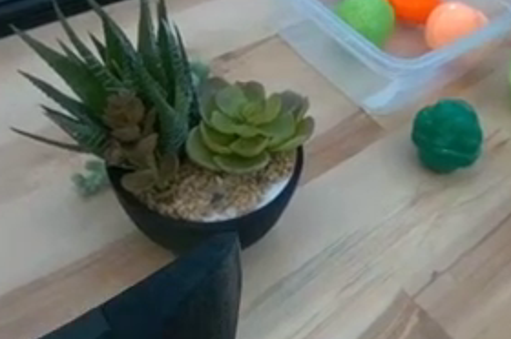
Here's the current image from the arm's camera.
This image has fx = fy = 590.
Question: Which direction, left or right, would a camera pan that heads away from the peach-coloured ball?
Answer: left

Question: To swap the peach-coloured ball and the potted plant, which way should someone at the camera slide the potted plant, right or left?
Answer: right

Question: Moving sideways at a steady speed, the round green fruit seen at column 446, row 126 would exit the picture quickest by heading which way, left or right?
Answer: right

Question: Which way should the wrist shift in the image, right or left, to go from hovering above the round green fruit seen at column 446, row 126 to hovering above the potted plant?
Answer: left

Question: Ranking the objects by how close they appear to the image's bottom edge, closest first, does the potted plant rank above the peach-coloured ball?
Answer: yes

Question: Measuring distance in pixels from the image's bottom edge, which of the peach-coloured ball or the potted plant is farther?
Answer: the peach-coloured ball

